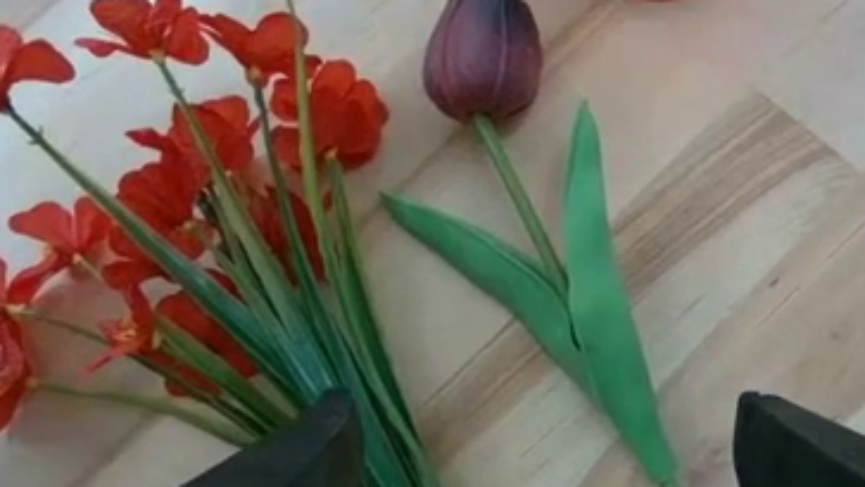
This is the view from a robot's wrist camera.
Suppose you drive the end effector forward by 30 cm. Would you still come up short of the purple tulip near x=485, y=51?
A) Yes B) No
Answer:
B)
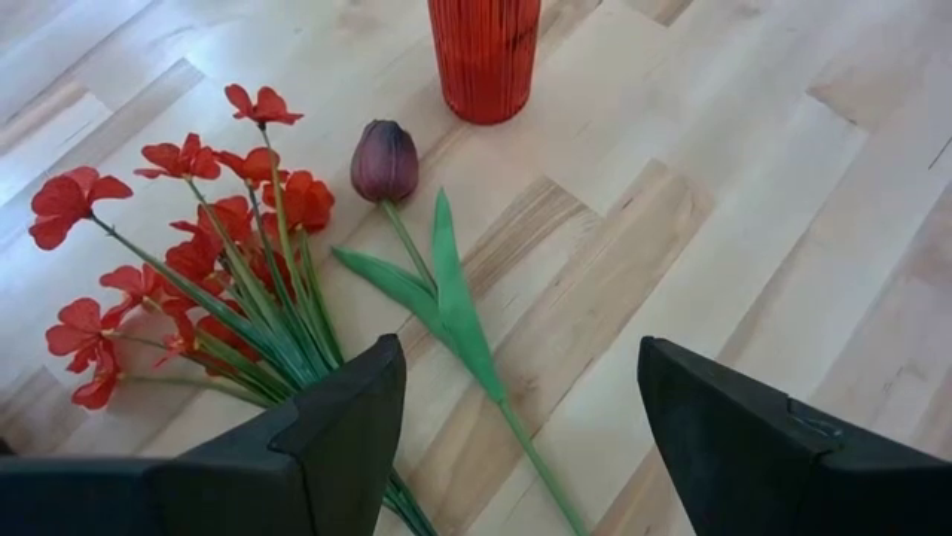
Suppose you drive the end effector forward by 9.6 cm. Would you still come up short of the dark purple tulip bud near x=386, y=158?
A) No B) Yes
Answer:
B)
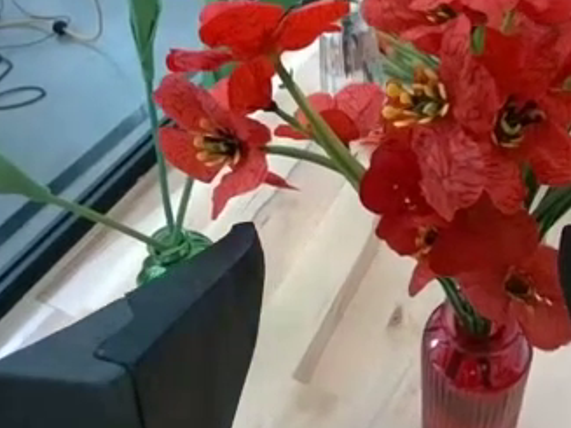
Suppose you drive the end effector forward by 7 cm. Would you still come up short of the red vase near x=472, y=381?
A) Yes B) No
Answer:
A)
